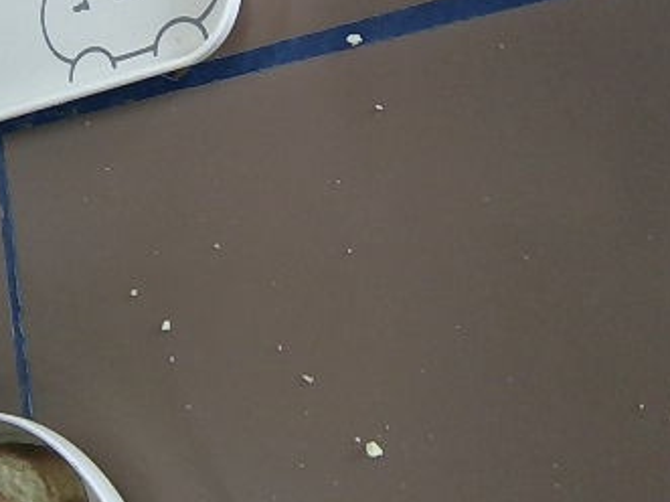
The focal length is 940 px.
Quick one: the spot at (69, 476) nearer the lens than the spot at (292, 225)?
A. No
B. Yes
A
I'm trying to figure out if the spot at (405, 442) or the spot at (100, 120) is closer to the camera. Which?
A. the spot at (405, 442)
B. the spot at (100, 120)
A
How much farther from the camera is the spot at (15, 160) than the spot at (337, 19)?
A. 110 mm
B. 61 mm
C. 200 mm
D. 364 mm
A
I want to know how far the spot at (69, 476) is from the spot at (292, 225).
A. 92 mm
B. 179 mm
B
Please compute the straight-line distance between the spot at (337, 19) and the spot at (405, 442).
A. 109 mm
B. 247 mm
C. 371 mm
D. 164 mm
D
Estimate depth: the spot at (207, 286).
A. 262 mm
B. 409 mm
B
